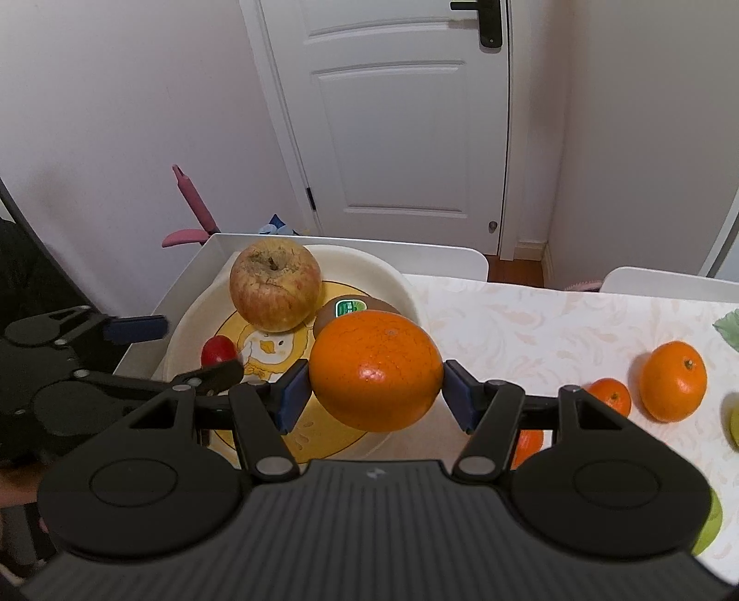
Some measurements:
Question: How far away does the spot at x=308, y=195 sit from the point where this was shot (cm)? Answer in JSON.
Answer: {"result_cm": 137.0}

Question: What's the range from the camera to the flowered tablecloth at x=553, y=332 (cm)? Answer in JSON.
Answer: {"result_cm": 24.0}

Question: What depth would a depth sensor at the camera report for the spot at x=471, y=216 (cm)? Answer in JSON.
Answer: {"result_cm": 125.0}

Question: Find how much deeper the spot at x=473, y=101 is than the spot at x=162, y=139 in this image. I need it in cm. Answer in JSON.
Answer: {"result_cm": 22.8}

